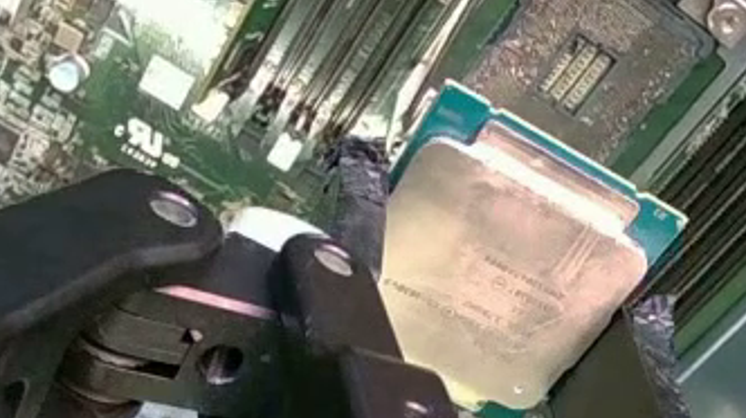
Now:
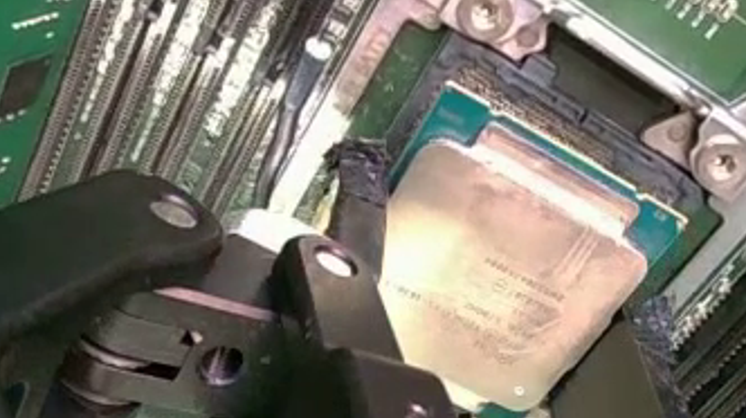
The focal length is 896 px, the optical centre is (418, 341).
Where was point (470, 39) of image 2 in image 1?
out of view
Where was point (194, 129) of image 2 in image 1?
out of view
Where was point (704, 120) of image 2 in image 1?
out of view
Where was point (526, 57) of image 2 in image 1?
out of view
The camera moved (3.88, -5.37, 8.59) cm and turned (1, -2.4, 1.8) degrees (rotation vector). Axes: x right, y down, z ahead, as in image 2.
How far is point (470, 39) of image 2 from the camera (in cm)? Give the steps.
Same point in image 1: out of view, so can't triangulate
Estimated depth ≈ 14.0 cm
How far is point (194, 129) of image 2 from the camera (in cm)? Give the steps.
Same point in image 1: out of view, so can't triangulate
Estimated depth ≈ 15.1 cm
